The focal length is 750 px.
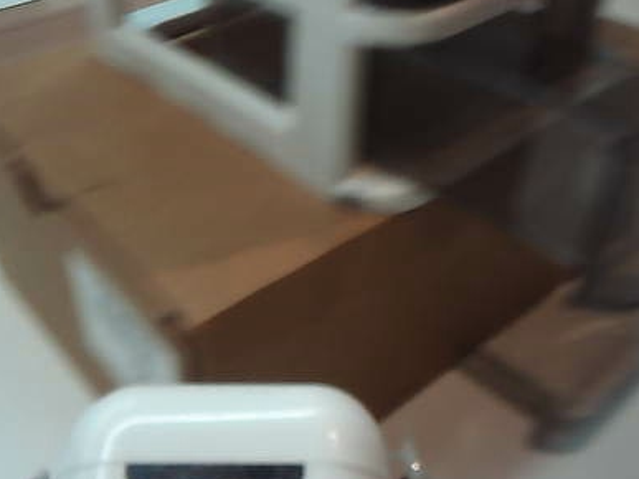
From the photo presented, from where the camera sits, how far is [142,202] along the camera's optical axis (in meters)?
0.220

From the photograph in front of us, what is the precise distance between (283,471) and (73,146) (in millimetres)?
177

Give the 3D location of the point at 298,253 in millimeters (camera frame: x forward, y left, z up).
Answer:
(205, 6, -4)

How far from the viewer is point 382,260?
228 millimetres

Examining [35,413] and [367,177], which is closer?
[367,177]

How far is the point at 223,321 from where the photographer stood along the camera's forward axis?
191 millimetres

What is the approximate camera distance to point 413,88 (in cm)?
21.5

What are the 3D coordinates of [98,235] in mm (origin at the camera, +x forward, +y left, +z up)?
(210, 62, 1)

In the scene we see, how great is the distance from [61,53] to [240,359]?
0.538 ft

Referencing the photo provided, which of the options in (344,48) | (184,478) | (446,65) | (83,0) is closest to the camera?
(184,478)

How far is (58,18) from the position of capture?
0.571 metres

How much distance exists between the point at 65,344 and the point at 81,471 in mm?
195

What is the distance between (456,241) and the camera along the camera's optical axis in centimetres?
25.3

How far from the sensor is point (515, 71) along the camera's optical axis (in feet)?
0.800

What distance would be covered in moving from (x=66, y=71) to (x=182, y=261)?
0.126 meters

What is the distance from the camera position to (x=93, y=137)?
0.248 meters

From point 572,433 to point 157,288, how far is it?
6.35 inches

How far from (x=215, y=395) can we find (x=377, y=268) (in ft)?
0.429

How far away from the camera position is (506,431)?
0.889ft

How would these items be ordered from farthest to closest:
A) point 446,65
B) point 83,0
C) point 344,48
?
point 83,0
point 446,65
point 344,48

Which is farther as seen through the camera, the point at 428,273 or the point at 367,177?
the point at 428,273

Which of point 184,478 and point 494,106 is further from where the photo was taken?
point 494,106

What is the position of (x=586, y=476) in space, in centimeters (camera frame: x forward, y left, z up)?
(25.7, -8.9, -7.9)
